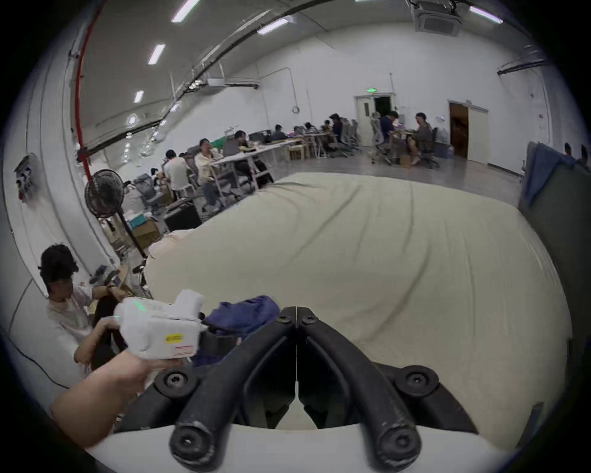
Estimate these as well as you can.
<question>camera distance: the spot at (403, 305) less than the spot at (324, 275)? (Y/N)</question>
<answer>Y.</answer>
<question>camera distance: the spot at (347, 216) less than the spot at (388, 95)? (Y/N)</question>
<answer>Y.</answer>
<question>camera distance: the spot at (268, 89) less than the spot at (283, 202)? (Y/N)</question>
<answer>N.</answer>
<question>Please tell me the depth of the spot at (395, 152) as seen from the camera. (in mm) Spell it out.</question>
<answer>Three thousand two hundred forty-one millimetres.</answer>
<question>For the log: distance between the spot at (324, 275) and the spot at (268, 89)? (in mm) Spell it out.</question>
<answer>Nine thousand five hundred twenty-eight millimetres.</answer>
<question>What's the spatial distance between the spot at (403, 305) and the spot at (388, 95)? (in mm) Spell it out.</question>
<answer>Seven thousand two hundred thirty-six millimetres.</answer>
